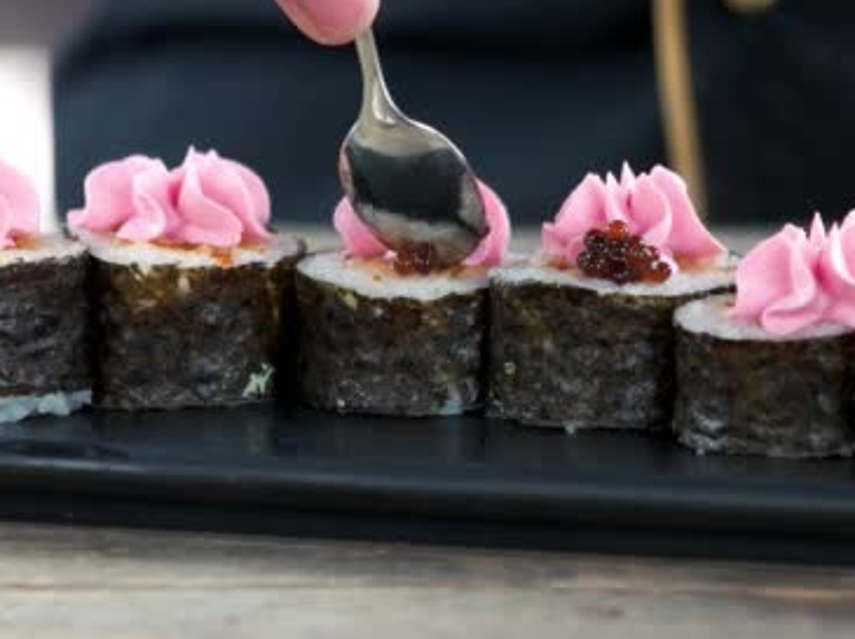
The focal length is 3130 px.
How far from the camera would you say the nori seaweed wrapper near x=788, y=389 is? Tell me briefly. The nori seaweed wrapper near x=788, y=389 sits about 516 mm away.
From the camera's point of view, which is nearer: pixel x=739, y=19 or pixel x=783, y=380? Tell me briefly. It looks like pixel x=783, y=380 is nearer.
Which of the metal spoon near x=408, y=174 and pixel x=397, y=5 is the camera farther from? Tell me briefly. I'd go with pixel x=397, y=5.
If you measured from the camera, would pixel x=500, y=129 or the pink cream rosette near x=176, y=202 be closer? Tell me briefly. The pink cream rosette near x=176, y=202, by the look of it.
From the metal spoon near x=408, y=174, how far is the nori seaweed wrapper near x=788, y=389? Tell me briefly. Close to 79 mm.
